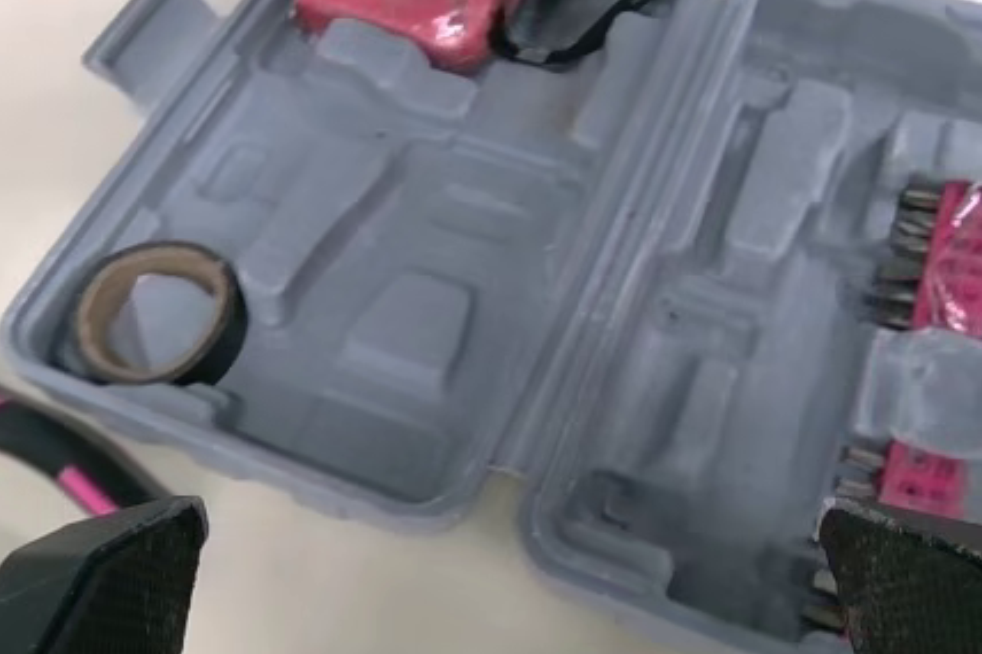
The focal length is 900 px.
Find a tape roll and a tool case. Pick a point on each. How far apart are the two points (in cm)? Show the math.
Tape roll: at (198, 265), depth ≈ 22.2 cm
Tool case: at (581, 281), depth ≈ 20.9 cm
Offset in the image plane ≈ 9.3 cm
Depth offset = 22.2 - 20.9 = 1.3 cm
Straight-line distance = √(offset in the image plane² + depth offset²) = √(9.3² + 1.3²) = 9.4 cm
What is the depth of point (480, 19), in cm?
25.2
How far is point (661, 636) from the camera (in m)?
0.171
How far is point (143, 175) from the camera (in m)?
0.235
